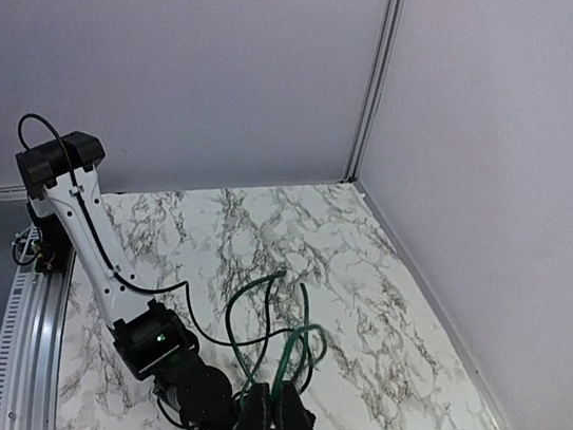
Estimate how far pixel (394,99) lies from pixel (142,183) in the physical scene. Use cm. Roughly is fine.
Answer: 68 centimeters
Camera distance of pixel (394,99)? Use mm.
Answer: 841 millimeters
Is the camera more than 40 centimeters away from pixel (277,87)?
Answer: yes
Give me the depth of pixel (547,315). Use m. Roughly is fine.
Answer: 0.46 meters
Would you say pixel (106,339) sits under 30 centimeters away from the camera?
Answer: no
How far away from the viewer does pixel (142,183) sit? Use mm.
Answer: 906 millimeters
